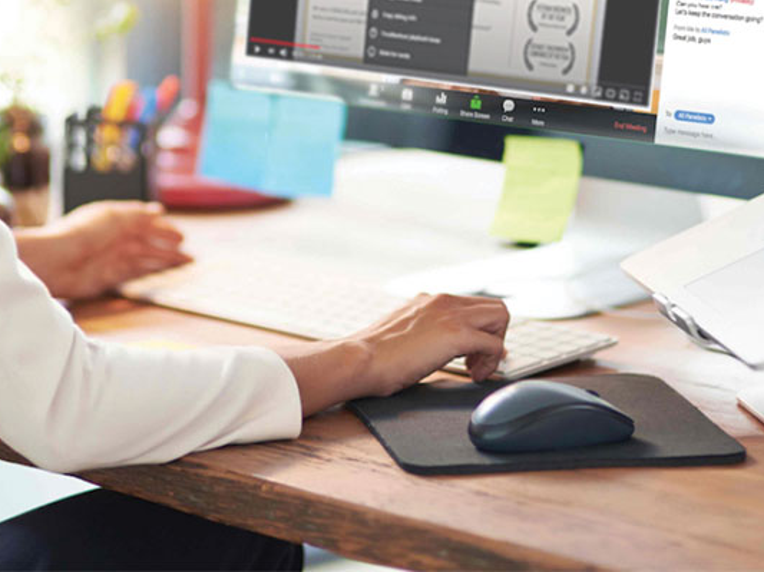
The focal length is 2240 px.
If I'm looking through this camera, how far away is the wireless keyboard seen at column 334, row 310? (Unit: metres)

1.60

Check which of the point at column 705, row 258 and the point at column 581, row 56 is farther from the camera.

point at column 581, row 56

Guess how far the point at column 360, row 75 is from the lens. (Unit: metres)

1.73

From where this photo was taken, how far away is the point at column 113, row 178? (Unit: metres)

1.88

